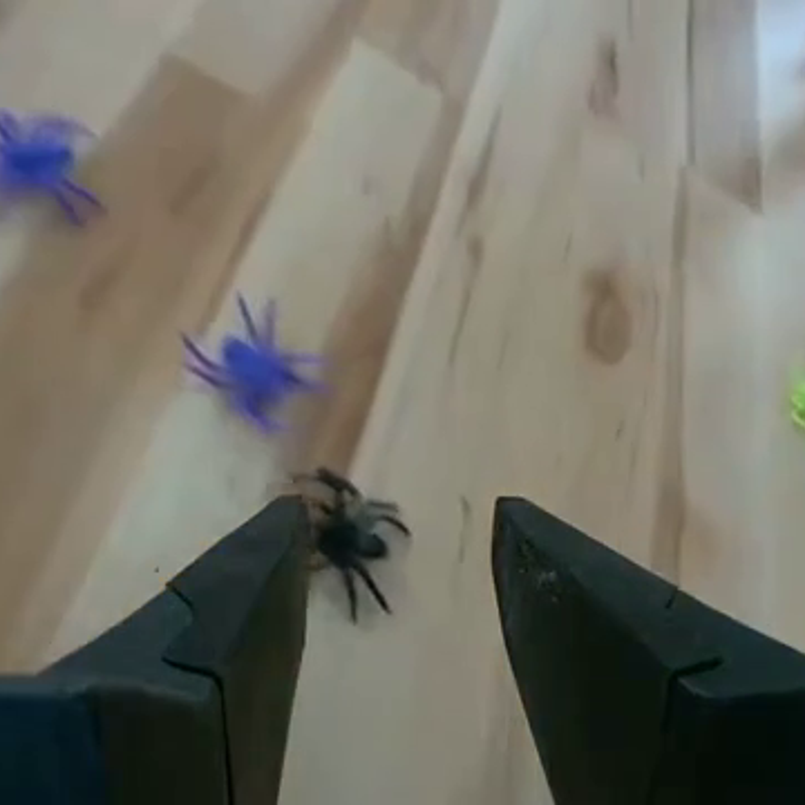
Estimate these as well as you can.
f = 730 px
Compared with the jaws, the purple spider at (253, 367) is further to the left in the image.
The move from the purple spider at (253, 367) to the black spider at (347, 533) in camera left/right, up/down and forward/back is 2.2 cm to the right, 3.8 cm down and 0.7 cm back.
